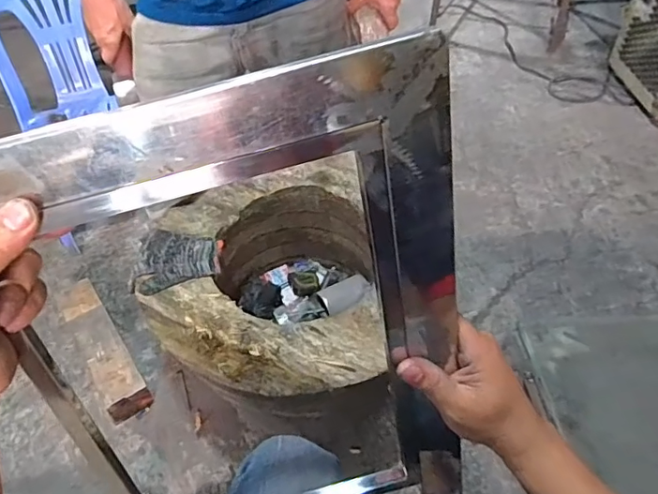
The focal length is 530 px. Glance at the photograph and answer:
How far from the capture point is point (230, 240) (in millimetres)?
1055

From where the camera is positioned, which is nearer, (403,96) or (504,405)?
(403,96)

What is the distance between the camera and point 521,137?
1682mm

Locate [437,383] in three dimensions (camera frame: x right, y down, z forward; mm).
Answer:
(78, 102, 408)

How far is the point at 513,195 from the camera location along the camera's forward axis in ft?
5.108

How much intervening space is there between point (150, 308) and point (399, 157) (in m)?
0.644

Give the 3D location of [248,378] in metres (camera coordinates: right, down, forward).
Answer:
(-0.121, 0.192, 0.772)

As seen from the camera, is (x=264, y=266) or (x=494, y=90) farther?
(x=494, y=90)

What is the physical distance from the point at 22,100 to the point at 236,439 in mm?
993

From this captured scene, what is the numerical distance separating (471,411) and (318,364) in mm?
397

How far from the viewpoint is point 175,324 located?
828 mm

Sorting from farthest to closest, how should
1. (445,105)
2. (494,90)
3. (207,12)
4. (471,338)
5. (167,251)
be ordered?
1. (494,90)
2. (167,251)
3. (207,12)
4. (471,338)
5. (445,105)

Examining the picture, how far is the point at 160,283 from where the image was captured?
880 mm

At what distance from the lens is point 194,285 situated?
35.07 inches

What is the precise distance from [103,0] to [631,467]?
1.109 m

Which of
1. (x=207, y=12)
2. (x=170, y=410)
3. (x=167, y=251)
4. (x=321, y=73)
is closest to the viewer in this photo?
(x=321, y=73)

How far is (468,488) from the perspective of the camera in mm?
1046

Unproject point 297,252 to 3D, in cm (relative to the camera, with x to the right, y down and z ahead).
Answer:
(-7.6, 1.3, 118.5)

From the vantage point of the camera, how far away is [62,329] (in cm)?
126.4

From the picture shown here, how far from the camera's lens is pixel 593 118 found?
1.751 meters

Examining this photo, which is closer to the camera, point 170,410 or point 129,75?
point 129,75

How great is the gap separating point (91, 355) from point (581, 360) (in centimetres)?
97.9

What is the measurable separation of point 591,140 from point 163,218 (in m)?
1.312
